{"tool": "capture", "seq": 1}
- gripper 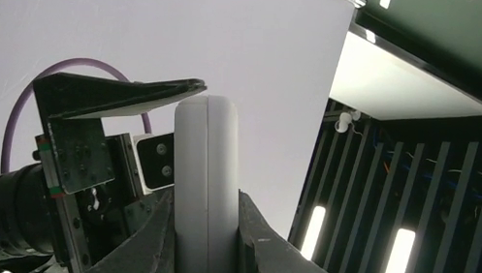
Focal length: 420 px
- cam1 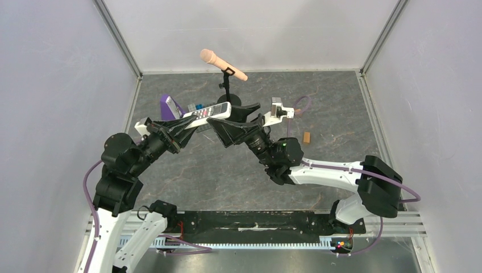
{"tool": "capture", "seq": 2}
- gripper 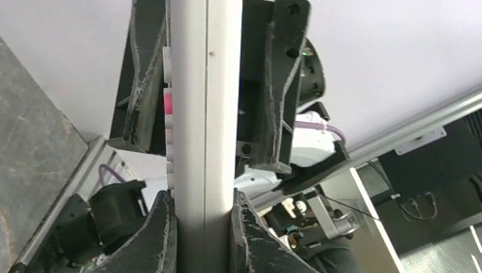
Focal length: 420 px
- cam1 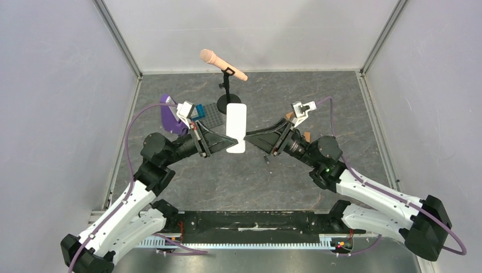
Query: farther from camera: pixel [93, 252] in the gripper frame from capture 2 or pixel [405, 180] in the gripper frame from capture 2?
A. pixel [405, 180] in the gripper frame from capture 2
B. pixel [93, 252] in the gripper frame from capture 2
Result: A
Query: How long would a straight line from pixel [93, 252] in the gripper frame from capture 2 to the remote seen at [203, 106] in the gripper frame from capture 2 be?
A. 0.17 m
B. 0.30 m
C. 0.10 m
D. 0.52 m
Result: D
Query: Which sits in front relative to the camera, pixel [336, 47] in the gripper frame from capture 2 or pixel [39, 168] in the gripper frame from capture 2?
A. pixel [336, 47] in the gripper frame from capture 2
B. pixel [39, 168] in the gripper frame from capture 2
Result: B
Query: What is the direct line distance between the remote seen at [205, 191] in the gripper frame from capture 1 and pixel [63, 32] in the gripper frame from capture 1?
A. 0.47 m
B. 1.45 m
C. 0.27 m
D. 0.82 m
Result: D
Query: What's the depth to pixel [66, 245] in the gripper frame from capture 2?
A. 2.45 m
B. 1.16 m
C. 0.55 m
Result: C
